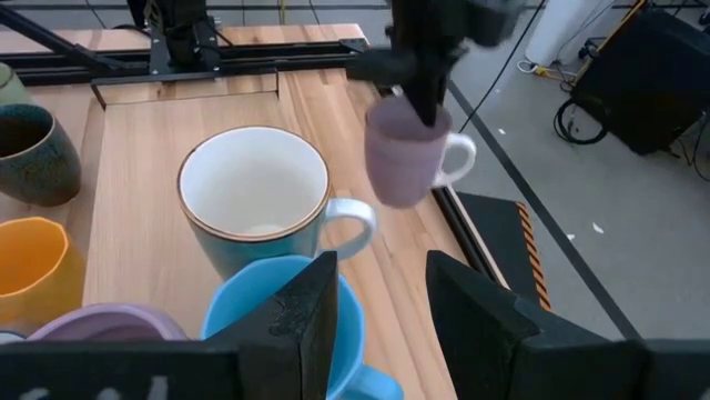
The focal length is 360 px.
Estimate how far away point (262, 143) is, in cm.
25.5
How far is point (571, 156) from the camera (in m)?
1.99
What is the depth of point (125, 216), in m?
0.33
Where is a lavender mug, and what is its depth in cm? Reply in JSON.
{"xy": [402, 165], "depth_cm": 35.6}
